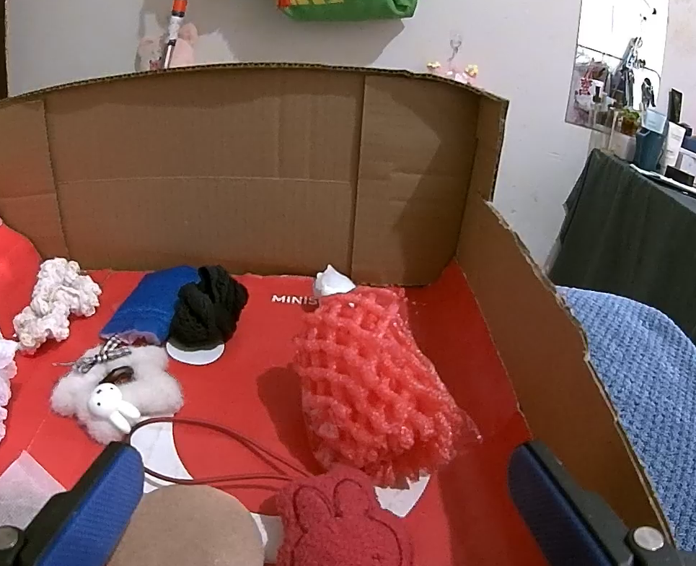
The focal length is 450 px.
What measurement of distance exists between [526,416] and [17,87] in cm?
164.6

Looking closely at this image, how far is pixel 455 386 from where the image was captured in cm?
20.6

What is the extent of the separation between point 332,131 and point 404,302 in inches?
4.52

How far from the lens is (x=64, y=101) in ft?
0.750

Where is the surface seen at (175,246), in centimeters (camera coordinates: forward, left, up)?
(28.2, 11.6, 2.6)

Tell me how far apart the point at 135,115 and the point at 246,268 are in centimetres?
12.6

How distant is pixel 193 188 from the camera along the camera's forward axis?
10.36 inches

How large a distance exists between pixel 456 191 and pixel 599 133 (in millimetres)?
1088

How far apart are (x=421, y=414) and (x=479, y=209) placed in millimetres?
144

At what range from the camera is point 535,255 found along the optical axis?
1256mm

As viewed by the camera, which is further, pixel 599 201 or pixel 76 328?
pixel 599 201

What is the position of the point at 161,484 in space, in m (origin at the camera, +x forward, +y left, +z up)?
(0.146, 0.071, -0.077)

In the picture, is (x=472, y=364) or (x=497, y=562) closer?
(x=497, y=562)

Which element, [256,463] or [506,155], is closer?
[256,463]

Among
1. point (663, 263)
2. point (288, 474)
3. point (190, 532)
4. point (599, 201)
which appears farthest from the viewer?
point (599, 201)

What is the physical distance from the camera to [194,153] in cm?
25.2

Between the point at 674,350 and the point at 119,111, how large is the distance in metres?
0.421

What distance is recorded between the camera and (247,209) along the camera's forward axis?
0.888 feet

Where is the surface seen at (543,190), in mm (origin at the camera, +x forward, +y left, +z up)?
(1158, -557, 269)

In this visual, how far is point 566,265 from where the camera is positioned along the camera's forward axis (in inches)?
46.28

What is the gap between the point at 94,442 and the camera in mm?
155

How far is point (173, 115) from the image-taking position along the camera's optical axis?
0.240 metres

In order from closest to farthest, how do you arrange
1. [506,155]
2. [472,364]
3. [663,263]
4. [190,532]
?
[190,532], [472,364], [663,263], [506,155]
